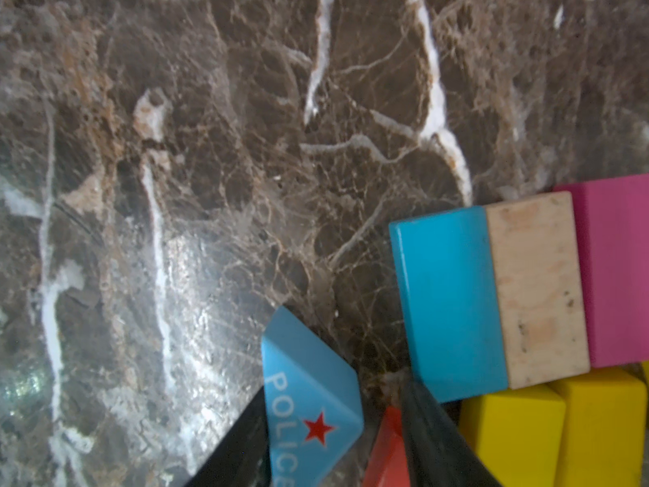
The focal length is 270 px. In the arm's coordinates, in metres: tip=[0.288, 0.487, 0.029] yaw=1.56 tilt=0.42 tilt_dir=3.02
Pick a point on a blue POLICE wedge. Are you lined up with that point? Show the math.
Blue POLICE wedge: at (307, 375)
Where the gripper would land: (343, 397)
Error right in the image ≈ -0.010 m
Error up in the image ≈ 0.016 m
Image right, in the arm's axes = (cos(yaw), sin(yaw)) = (cos(1.56), sin(1.56)) = (0.011, 1.000)
Image up, in the arm's axes = (-sin(yaw), cos(yaw)) = (-1.000, 0.011)
Move = error right × image right + error up × image up = -0.010 × (0.011, 1.000) + 0.016 × (-1.000, 0.011) = (-0.016, -0.010) m
Goal = tip + move = (0.288, 0.487) + (-0.016, -0.010) = (0.272, 0.477) m
Length of the move = √((-0.016)² + (-0.010)²) = 0.019 m
Lined up (within 0.02 m)? 0.019 < 0.02, so yes
